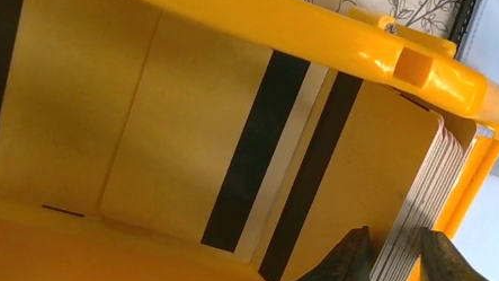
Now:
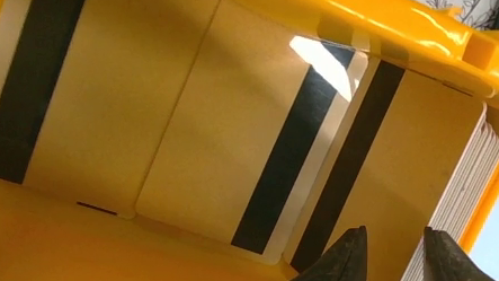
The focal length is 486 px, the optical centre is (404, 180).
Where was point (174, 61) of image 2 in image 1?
[113, 59]
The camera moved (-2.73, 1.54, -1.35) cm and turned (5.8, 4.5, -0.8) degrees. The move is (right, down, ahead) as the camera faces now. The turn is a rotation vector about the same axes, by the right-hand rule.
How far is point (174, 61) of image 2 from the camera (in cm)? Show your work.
Match in image 1: (113, 59)
Lens distortion: small
Corrected for the turn = (113, 59) rotated by (-5.8, -4.5, 0.8) degrees = (67, 101)
Shift in x = 67 - 174 = -107 px
Pixels from centre = 67 - 404 = -337 px
Depth = (focal length · move right - pixels from centre · move ahead) / shift = (486 · (-2.73) - (-337) · (-1.35)) / (-107) = (-1326.78 - 454.95) / (-107) = -1781.73 / (-107) = 16.7 cm
